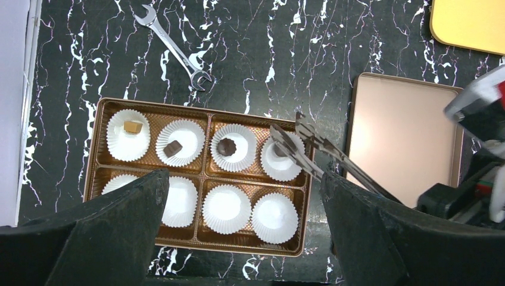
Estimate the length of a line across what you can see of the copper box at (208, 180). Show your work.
Actual size ≈ 32.4 cm
Endpoints: (88, 166), (310, 192)
Apparent size = sqrt((310 - 88)^2 + (192 - 166)^2) = 224 px
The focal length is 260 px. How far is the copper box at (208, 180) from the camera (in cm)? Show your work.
Depth = focal length * actual size / apparent size = 260 * 32.4 / 224 = 37.6 cm
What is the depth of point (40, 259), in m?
0.058
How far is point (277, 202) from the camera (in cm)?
40.0
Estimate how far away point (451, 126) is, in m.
0.457
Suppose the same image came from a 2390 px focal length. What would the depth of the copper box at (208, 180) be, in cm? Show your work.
Depth = focal length * actual size / apparent size = 2390 * 32.4 / 224 = 345.7 cm
